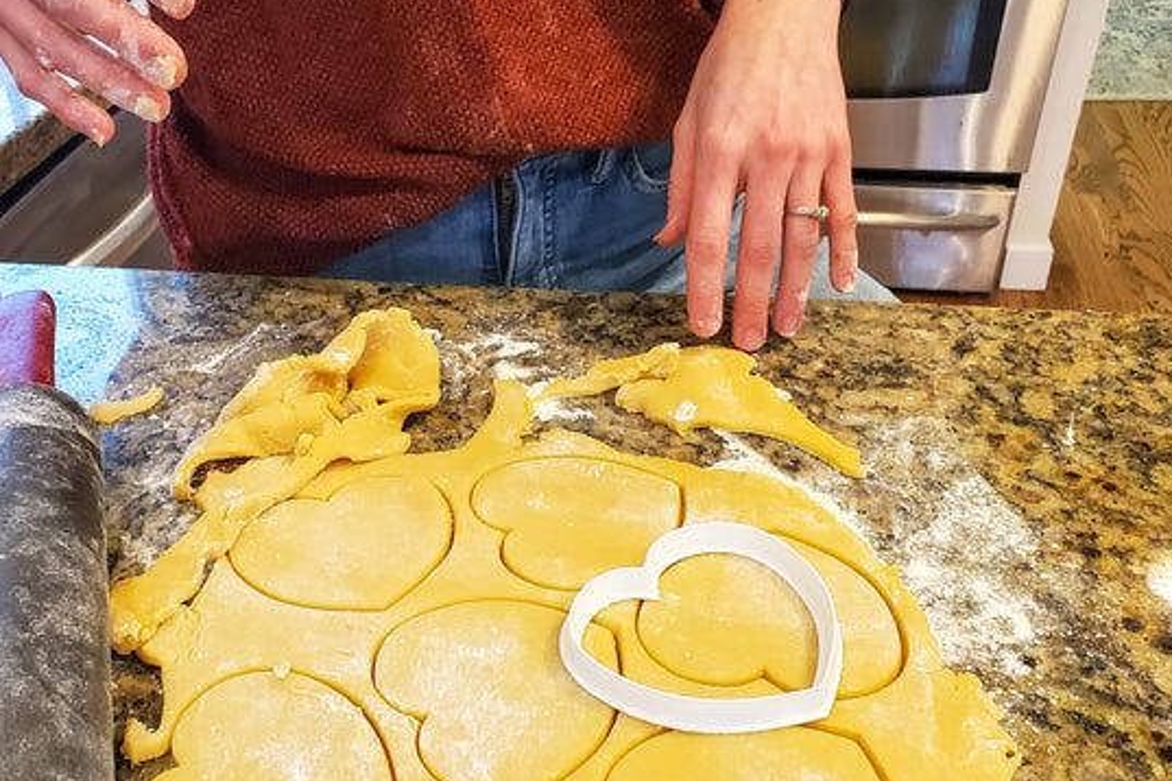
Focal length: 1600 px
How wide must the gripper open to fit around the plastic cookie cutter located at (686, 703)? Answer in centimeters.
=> ~10 centimeters.
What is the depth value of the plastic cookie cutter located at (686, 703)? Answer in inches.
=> ~22 inches.
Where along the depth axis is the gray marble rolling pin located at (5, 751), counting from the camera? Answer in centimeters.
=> ~50 centimeters.
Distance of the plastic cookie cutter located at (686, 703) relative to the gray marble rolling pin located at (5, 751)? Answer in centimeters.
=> ~22 centimeters.
